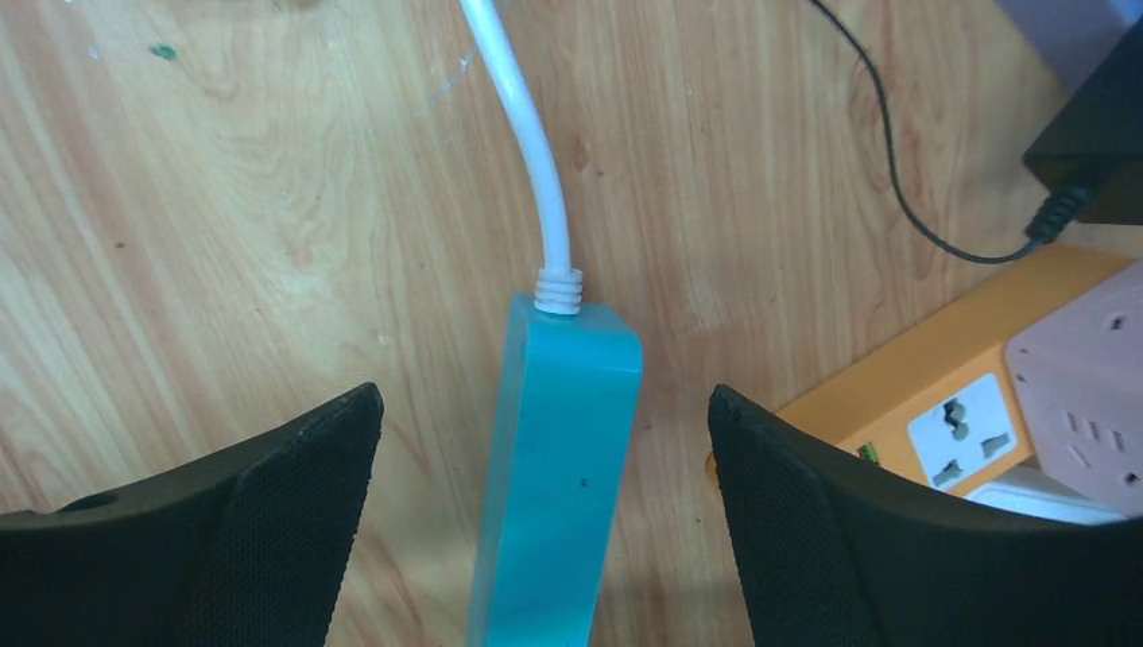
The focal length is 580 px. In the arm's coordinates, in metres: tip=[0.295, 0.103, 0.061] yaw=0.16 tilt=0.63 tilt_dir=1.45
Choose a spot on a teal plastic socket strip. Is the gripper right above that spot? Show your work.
Teal plastic socket strip: pixel (553, 458)
Where the gripper would land: (542, 396)
Offset right in the image ≈ 0.002 m
Offset up in the image ≈ -0.014 m
Image right, in the arm's axes = (cos(yaw), sin(yaw)) = (cos(0.16), sin(0.16)) = (0.987, 0.159)
Image up, in the arm's axes = (-sin(yaw), cos(yaw)) = (-0.159, 0.987)
Move = offset right × image right + offset up × image up = 0.002 × (0.987, 0.159) + (-0.014) × (-0.159, 0.987) = (0.004, -0.013) m
Target = tip + move = (0.295, 0.103) + (0.004, -0.013) = (0.299, 0.090) m
Length of the move = √(0.004² + (-0.013)²) = 0.014 m
Lined up (within 0.02 m)? 0.014 < 0.02, so yes
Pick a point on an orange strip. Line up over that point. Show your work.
Orange strip: pixel (930, 364)
Where the gripper would land: (542, 396)
Offset right in the image ≈ 0.135 m
Offset up in the image ≈ -0.008 m (measured in the arm's xy plane; from this camera angle, the point appears above the landing spot)
Image right, in the arm's axes = (cos(yaw), sin(yaw)) = (cos(0.16), sin(0.16)) = (0.987, 0.159)
Image up, in the arm's axes = (-sin(yaw), cos(yaw)) = (-0.159, 0.987)
Move = offset right × image right + offset up × image up = 0.135 × (0.987, 0.159) + (-0.008) × (-0.159, 0.987) = (0.135, 0.014) m
Target = tip + move = (0.295, 0.103) + (0.135, 0.014) = (0.430, 0.117) m
Length of the move = √(0.135² + 0.014²) = 0.136 m
Lined up before the move (within 0.02 m)? 0.136 ≥ 0.02, so no
